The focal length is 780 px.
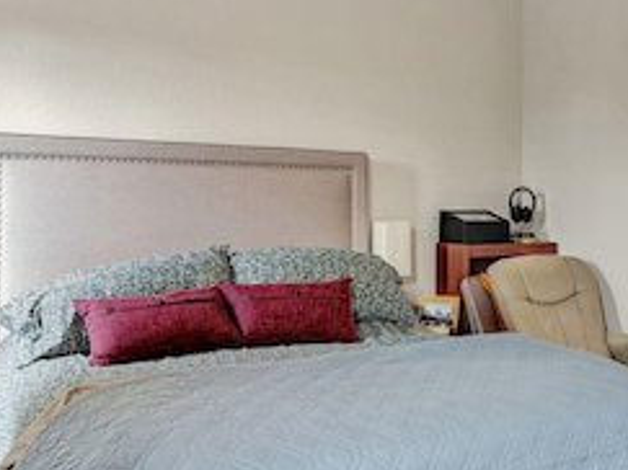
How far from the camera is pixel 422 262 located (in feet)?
13.9

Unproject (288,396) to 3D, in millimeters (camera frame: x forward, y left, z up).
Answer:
(2009, 51, -400)

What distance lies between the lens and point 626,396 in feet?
6.72

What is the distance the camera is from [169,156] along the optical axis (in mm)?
3565

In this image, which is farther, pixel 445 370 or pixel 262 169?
pixel 262 169

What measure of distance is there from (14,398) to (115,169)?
115cm

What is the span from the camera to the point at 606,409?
1977 mm

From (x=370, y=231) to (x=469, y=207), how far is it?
2.31 ft

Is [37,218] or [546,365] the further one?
[37,218]

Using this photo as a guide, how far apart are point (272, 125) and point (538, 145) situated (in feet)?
5.19

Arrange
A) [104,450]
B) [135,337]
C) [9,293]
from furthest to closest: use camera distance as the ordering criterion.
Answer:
[9,293], [135,337], [104,450]

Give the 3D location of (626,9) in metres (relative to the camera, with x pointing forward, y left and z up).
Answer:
(3.70, -1.58, 1.14)

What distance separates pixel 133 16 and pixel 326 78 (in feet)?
3.13

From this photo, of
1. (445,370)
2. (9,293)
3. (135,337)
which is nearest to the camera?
(445,370)

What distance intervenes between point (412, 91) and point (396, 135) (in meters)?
0.26

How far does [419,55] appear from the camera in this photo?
13.7 ft

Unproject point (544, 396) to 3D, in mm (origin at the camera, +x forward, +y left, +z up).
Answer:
(1981, -603, -420)

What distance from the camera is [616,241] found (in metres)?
3.81

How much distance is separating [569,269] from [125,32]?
2.35 metres

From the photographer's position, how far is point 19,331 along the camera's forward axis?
10.4 feet

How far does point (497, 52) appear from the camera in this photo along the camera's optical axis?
4.41 meters

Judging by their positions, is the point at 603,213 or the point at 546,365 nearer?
the point at 546,365

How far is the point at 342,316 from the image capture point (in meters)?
3.09
